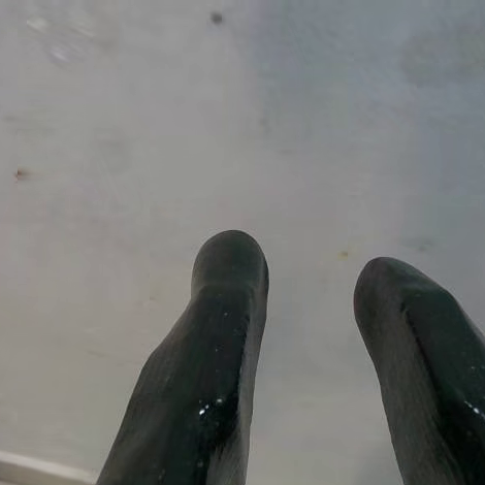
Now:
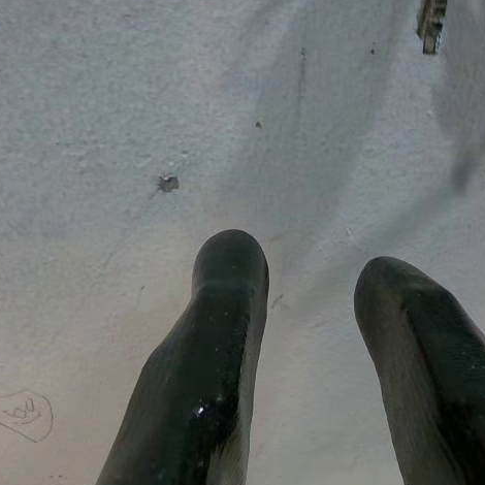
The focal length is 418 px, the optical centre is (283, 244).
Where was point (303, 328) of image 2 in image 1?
[235, 131]
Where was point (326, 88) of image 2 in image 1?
out of view
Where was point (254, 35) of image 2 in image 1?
out of view
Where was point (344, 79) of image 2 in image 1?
out of view
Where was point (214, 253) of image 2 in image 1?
on the gripper
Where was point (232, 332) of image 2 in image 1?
on the gripper
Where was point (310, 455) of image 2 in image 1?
hidden
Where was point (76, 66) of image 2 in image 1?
out of view
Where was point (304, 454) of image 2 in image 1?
hidden
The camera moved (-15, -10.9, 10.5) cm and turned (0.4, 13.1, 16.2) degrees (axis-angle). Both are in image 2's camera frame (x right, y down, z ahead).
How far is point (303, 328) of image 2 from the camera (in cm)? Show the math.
Same point in image 1: (235, 131)
Lens distortion: small
With the camera's turn undone = (235, 131) rotated by (-0.4, -13.1, -16.2) degrees = (103, 160)
Shift in x = 103 - 303 = -200 px
Pixels from centre = 103 - 283 = -180 px
Depth = (focal length * move right - pixels from centre * move ahead) / shift = (418 * (-15) - (-180) * 10.5) / (-200) = (-6270 - (-1890)) / (-200) = -4380 / (-200) = 21.9 cm
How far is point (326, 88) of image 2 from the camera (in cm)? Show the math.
Same point in image 1: out of view, so can't triangulate
Depth ≈ 15.6 cm
